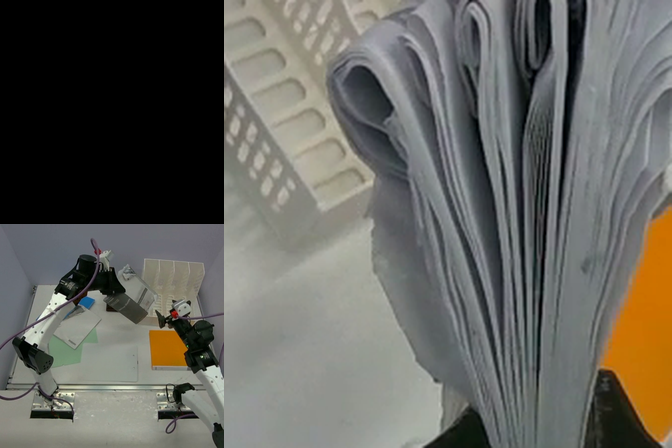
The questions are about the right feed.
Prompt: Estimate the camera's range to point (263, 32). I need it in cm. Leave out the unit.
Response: 55.4

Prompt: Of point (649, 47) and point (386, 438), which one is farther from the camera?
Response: point (386, 438)

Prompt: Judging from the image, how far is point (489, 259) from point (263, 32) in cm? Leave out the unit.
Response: 48.7

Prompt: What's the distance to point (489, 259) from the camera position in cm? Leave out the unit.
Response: 10.1

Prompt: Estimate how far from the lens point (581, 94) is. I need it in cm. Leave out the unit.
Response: 9.8

